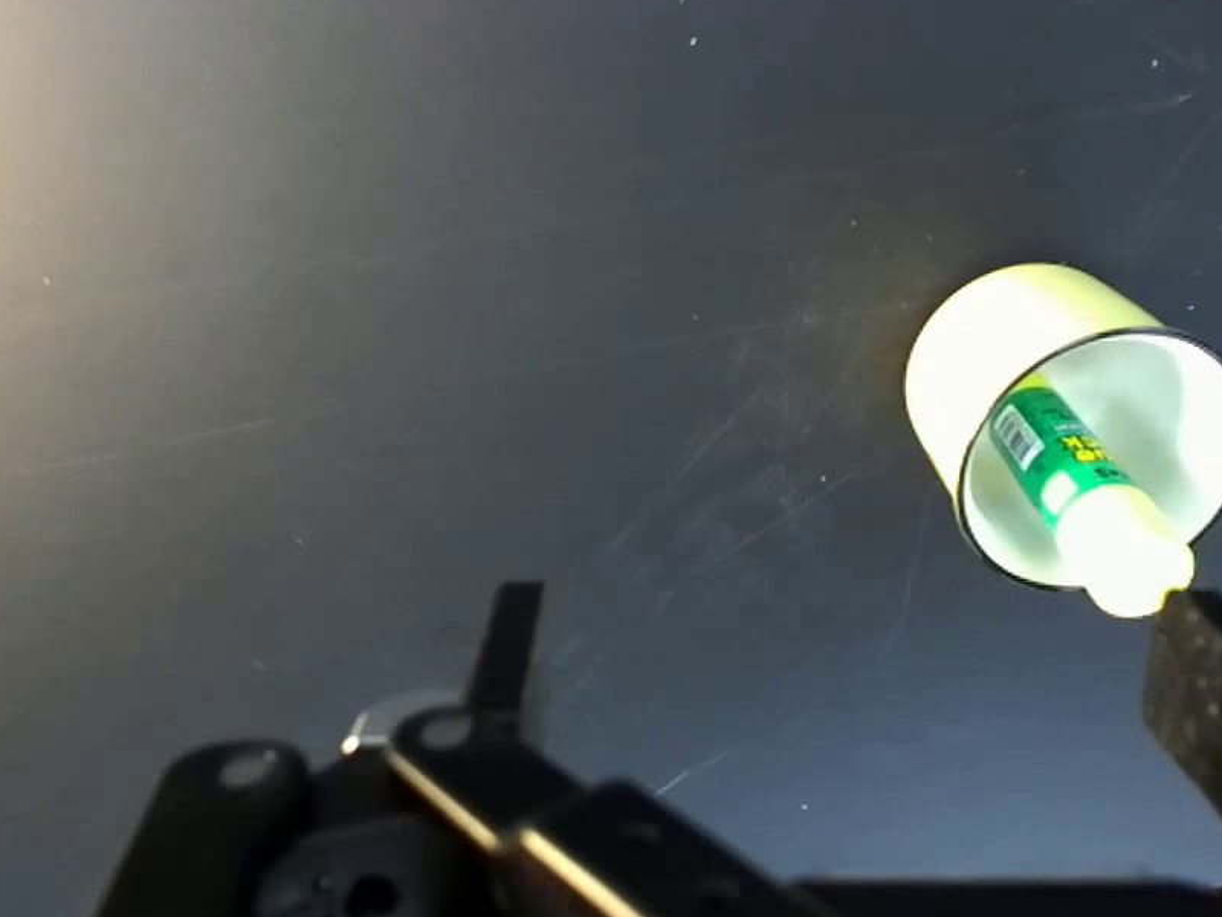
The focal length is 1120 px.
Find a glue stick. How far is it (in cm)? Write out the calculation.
Pixel: (1120, 544)
Edge pixels: (1050, 526), (1121, 469)
Size in pixels = √((1121 - 1050)² + (526 - 469)²) = 91 px
Physical size ≈ 2.8 cm
Distance from the camera = focal length × physical size / size in pixels = 1120 × 2.8 / 91 = 34.5 cm
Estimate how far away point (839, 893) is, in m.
0.097
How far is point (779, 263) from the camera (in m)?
0.406
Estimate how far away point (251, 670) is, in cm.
48.2
